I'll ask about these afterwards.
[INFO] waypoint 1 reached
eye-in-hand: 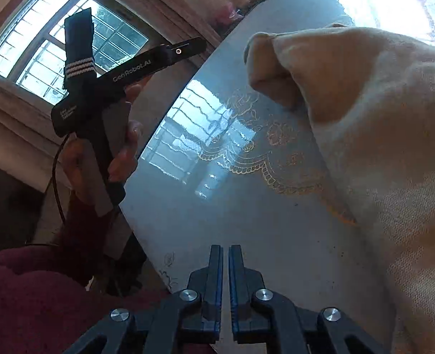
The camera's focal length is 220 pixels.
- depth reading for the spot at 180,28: 58.4 in.
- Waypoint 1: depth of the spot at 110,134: 7.7 in.
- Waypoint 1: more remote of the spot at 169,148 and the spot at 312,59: The spot at 169,148.
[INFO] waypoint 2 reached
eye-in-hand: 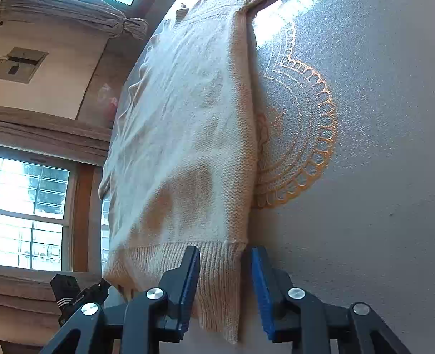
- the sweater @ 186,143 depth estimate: 7.8 in.
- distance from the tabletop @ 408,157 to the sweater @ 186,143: 6.8 in.
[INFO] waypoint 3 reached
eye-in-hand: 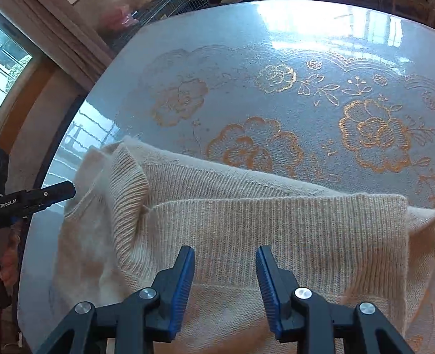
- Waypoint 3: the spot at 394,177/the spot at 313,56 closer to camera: The spot at 394,177.
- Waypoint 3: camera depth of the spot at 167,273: 3.5 in.
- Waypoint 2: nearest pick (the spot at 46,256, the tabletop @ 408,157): The tabletop @ 408,157.
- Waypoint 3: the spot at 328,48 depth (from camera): 10.5 in.
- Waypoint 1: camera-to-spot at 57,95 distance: 54.5 in.
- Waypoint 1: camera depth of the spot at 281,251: 8.7 in.
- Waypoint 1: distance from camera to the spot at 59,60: 51.3 in.
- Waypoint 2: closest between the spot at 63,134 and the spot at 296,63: The spot at 296,63.
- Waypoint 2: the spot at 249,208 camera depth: 5.2 in.
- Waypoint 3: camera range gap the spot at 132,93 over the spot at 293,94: 5.7 in.
